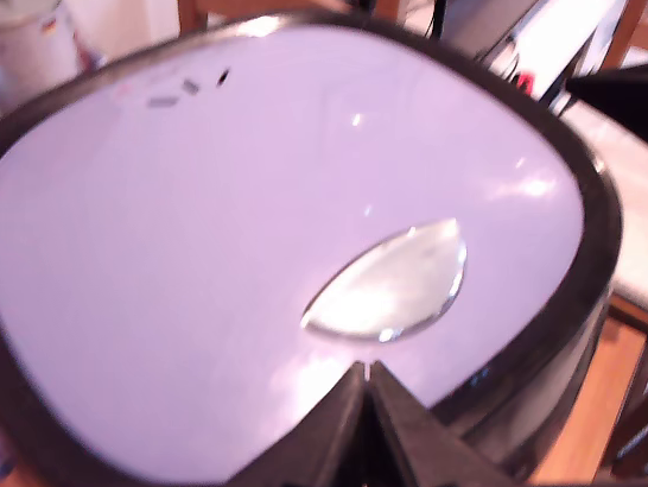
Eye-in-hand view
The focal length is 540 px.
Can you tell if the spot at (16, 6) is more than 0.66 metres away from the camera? no
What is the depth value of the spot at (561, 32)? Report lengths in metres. 1.235 metres, roughly.
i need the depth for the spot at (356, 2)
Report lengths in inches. Maybe 42.8 inches.
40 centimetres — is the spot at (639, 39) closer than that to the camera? no
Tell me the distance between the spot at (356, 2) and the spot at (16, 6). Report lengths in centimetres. Best guess: 77.4 centimetres.
